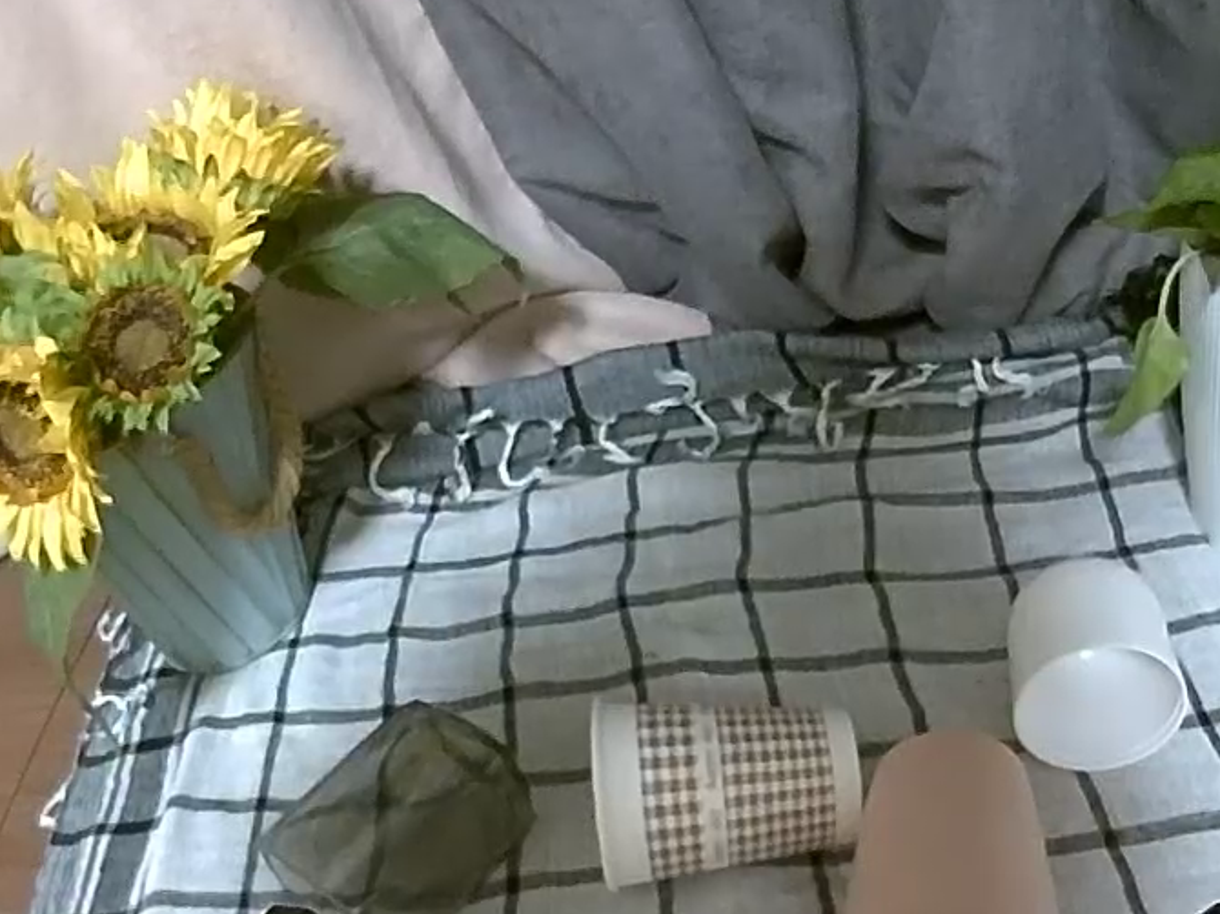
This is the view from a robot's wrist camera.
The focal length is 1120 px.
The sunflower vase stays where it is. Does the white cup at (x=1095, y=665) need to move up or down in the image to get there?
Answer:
up
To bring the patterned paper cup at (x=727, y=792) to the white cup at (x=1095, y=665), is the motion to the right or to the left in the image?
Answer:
right
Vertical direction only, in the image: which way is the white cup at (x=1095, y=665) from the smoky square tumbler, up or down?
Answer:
up
